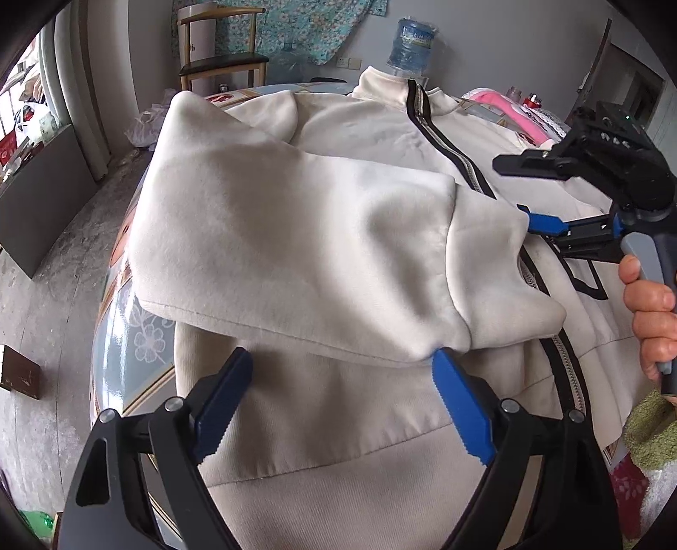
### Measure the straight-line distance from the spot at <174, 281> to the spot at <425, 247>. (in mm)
119

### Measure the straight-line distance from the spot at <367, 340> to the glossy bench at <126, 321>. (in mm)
130

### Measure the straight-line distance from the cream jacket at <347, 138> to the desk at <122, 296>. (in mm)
231

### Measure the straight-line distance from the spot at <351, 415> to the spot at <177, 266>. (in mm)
94

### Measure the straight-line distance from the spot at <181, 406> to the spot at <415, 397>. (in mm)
94

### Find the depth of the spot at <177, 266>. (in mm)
91

